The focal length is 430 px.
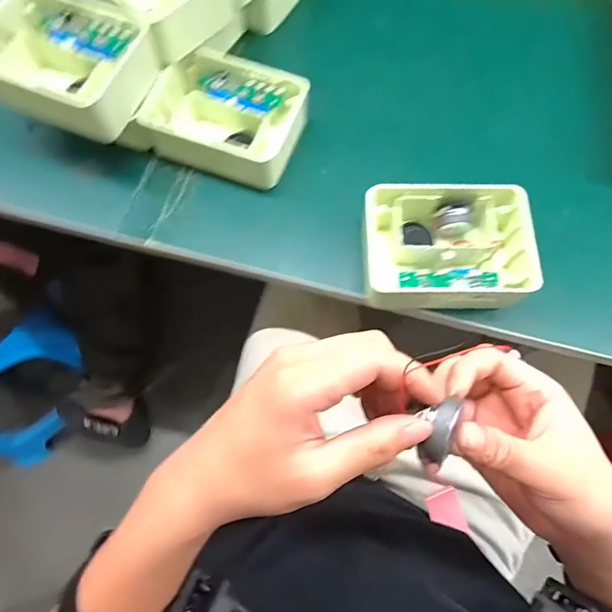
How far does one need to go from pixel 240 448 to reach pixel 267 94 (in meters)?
0.370

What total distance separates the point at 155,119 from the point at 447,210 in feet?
0.971

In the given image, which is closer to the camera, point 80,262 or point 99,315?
point 80,262

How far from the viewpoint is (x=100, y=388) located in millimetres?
835

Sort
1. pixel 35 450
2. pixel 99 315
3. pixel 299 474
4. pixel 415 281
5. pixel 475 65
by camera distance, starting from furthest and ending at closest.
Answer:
pixel 35 450 > pixel 99 315 > pixel 475 65 > pixel 415 281 > pixel 299 474

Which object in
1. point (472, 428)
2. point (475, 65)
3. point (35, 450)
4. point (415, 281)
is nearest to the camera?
point (472, 428)

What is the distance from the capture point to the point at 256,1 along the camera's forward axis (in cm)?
47.1

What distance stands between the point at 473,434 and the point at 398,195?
0.239 meters

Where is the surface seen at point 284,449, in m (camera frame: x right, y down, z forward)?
(-0.010, 0.067, 0.199)

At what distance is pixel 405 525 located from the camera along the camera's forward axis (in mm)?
377

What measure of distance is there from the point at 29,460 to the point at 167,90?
0.934 m

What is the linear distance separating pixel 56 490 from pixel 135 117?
985 mm

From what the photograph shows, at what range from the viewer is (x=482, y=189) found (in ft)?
1.288

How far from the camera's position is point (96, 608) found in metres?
0.227

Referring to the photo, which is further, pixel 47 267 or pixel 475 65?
pixel 47 267

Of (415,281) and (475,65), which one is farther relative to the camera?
(475,65)

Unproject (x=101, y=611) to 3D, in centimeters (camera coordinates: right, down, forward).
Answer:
(-10.9, 16.2, 22.7)

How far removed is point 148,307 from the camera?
911mm

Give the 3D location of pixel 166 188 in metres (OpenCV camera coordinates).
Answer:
(-0.146, -0.123, 0.446)

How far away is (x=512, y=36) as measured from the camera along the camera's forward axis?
22.40 inches

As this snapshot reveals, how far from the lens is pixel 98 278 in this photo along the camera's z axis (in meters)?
0.791

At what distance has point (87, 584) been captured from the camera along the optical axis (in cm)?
23.3

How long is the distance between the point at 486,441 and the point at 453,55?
1.826 ft
